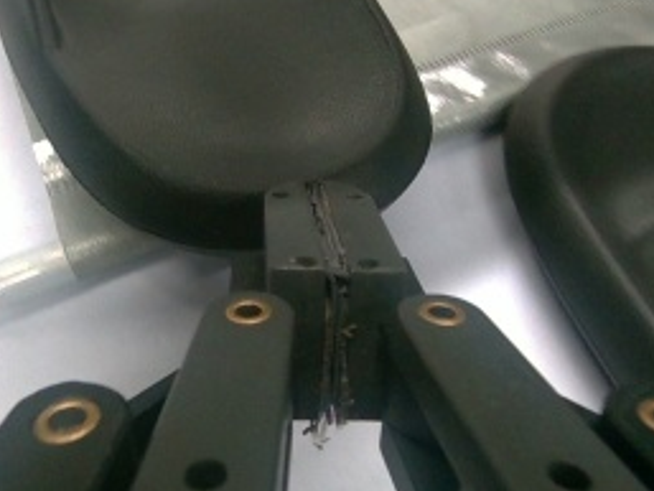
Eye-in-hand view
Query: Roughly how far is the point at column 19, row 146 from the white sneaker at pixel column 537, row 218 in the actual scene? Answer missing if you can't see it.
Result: missing
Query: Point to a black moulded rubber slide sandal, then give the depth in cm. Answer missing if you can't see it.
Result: column 207, row 72, 12.7 centimetres
